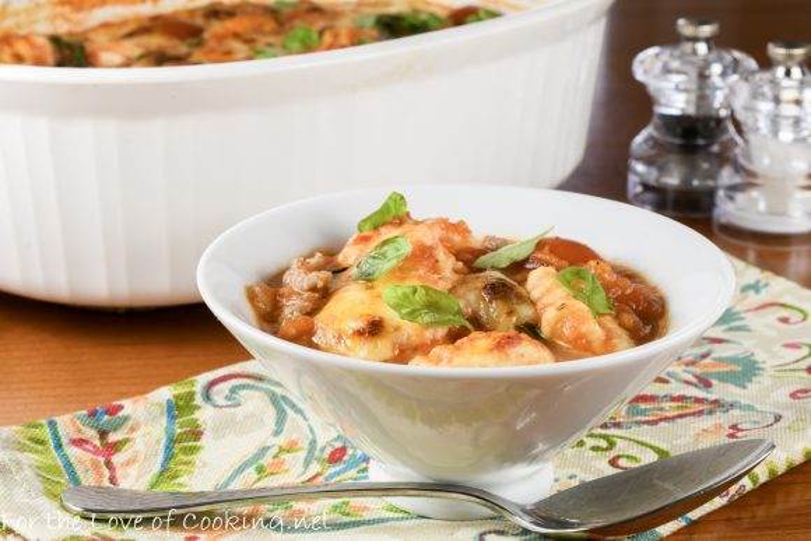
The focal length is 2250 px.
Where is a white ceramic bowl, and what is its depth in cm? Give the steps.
Pixel: (470, 400)
Edges: (239, 337), (718, 316)
Apparent size = sqrt((718 - 239)**2 + (337 - 316)**2) = 479 px
Real size ~ 12.5 cm
Distance = focal length * real size / apparent size = 2250 * 12.5 / 479 = 58.7 cm
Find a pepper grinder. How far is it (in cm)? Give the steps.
Pixel: (685, 122)
Edges: (670, 213), (702, 20)
Apparent size = sqrt((702 - 670)**2 + (213 - 20)**2) = 196 px
Real size ~ 7.8 cm
Distance = focal length * real size / apparent size = 2250 * 7.8 / 196 = 89.5 cm
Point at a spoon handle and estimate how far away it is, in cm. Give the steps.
Pixel: (255, 495)
Edges: (62, 499), (506, 503)
Apparent size = sqrt((506 - 62)**2 + (503 - 499)**2) = 444 px
Real size ~ 11.9 cm
Distance = focal length * real size / apparent size = 2250 * 11.9 / 444 = 60.3 cm
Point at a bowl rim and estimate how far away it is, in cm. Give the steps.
Pixel: (464, 372)
Edges: (200, 292), (725, 309)
Apparent size = sqrt((725 - 200)**2 + (309 - 292)**2) = 525 px
Real size ~ 13.3 cm
Distance = focal length * real size / apparent size = 2250 * 13.3 / 525 = 57.0 cm
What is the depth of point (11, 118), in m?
0.711
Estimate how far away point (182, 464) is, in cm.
64.8
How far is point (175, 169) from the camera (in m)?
0.718
